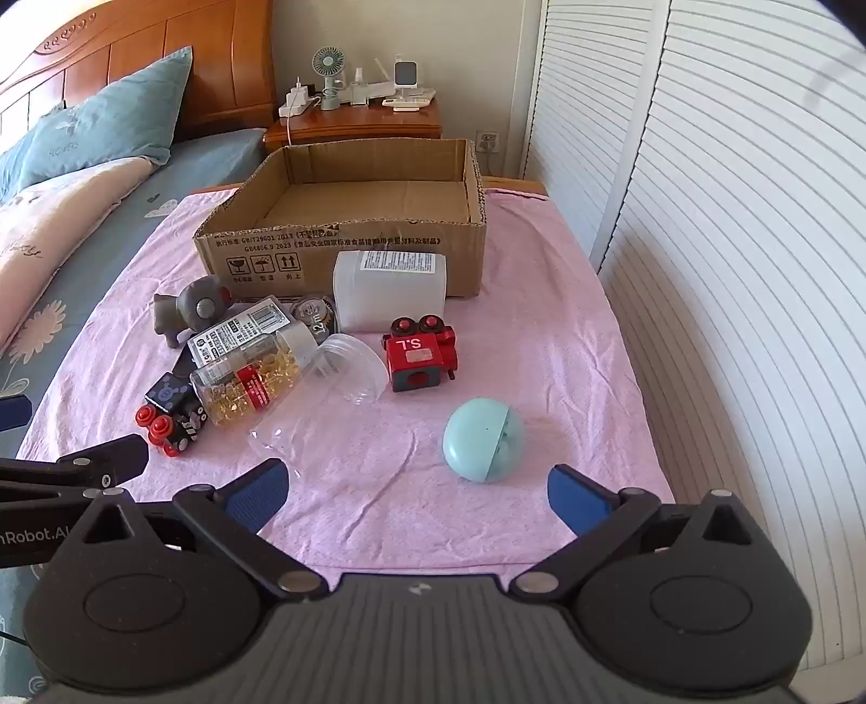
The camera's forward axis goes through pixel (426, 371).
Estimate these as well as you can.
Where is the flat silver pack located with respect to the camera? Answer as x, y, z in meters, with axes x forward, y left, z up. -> 0.309, 0.149, 0.036
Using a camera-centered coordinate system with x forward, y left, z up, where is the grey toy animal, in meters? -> 0.300, 0.194, 0.053
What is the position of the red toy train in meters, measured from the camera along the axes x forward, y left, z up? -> 0.283, -0.003, 0.013
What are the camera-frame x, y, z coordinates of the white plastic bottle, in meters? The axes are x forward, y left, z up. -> 0.294, 0.021, 0.060
